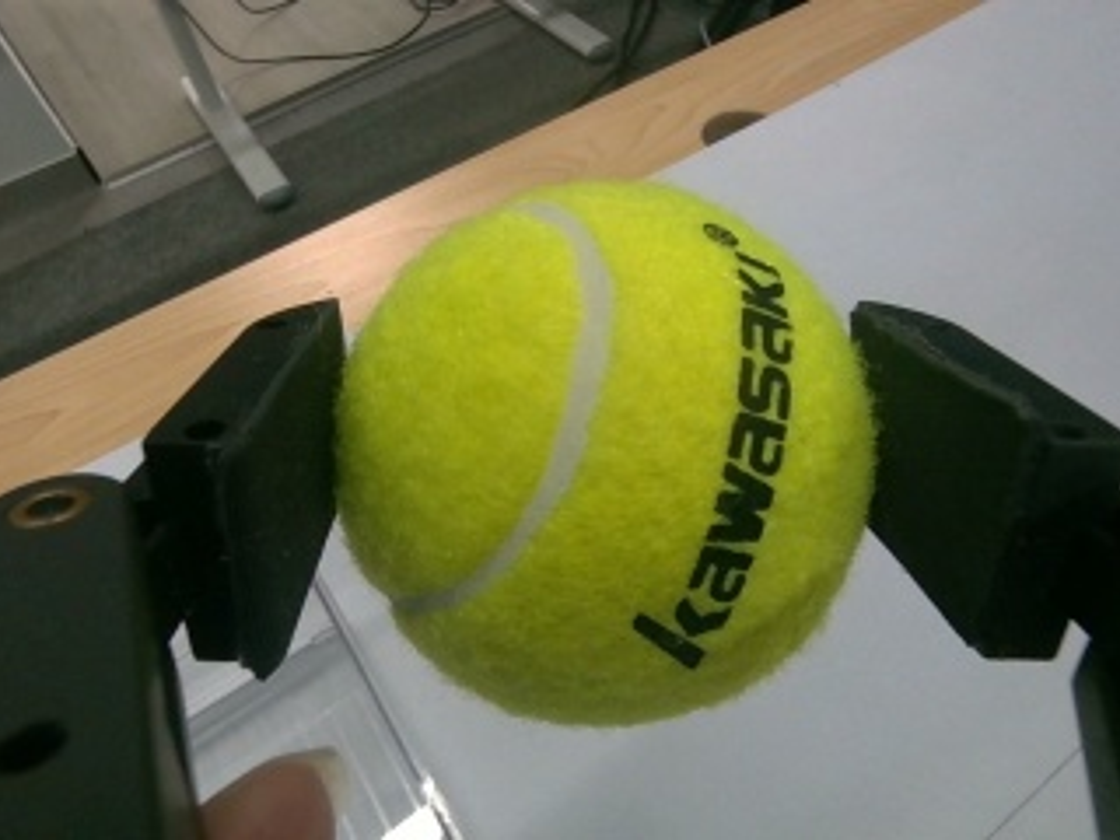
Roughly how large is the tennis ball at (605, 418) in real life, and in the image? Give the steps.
Real span ~ 6.8 cm
Edge pixels: (605, 183), (605, 722)
Span in pixels = 722 - 183 = 539 px
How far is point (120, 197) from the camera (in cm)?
159.1
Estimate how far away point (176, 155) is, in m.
1.67
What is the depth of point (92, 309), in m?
1.40
